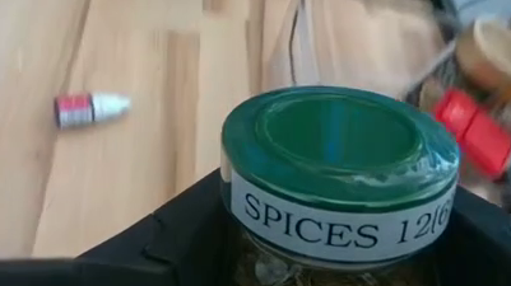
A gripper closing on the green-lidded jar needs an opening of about 4 centimetres.
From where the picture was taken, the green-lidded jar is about 7 centimetres away.
